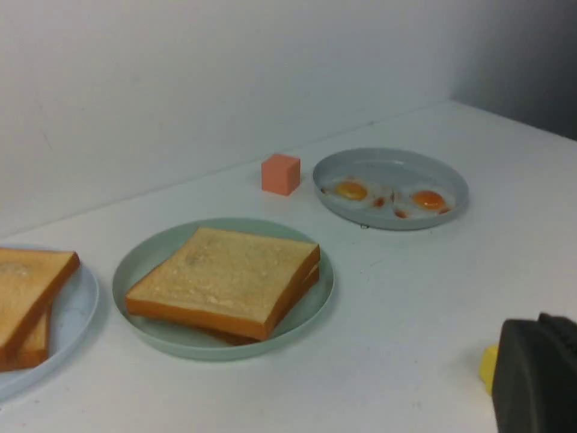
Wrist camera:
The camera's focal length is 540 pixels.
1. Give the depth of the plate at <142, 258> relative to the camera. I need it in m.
0.503 metres
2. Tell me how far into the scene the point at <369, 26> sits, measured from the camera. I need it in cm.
75.6 centimetres
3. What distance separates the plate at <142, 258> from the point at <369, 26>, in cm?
46.6 centimetres
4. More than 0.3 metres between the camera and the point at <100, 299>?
yep
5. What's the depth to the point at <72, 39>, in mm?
520 millimetres
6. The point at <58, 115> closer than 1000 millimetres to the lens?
yep
